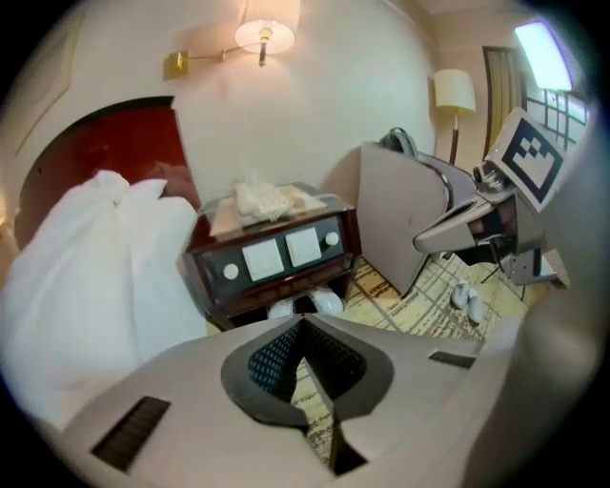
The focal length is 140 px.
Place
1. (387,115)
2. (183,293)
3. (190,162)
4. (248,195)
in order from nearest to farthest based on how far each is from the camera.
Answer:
(183,293) → (248,195) → (190,162) → (387,115)

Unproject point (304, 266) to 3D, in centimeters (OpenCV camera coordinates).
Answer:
(0.9, 7.6, 41.5)

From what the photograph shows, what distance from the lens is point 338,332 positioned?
2.97 inches

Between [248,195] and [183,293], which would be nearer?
[183,293]

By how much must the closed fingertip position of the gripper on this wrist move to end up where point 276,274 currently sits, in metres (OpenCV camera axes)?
(-0.075, 0.040, 0.277)

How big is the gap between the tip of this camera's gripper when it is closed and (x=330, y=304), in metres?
0.49

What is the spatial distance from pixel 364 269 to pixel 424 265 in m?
0.39

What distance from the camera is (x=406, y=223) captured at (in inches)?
22.45

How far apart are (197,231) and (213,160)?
400 mm

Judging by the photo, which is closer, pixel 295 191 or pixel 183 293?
pixel 183 293

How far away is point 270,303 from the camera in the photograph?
417mm

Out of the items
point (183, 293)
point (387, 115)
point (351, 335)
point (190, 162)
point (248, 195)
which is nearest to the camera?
point (351, 335)

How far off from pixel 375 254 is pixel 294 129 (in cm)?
84.5

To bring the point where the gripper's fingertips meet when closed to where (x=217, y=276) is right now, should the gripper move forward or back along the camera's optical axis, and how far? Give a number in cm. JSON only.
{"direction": "forward", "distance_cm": 22.6}

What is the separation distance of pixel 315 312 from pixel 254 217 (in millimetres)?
448

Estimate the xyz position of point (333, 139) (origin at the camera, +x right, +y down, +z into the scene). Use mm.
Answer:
(186, -592, 740)

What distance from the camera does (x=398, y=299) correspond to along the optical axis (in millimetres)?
676

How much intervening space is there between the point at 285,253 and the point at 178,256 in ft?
0.97

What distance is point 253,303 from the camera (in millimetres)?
391

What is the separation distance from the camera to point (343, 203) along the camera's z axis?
0.47 meters

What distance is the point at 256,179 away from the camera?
2.291 feet

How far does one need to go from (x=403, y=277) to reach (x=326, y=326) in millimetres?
779

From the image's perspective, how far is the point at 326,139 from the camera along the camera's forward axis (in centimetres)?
72.6

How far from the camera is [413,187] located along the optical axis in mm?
490

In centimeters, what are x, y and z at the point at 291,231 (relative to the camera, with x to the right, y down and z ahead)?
(-2.8, -2.5, 38.8)

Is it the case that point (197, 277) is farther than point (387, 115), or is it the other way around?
point (387, 115)

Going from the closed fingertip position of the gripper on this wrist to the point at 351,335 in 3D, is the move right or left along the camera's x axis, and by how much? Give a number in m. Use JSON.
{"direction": "right", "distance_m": 0.020}
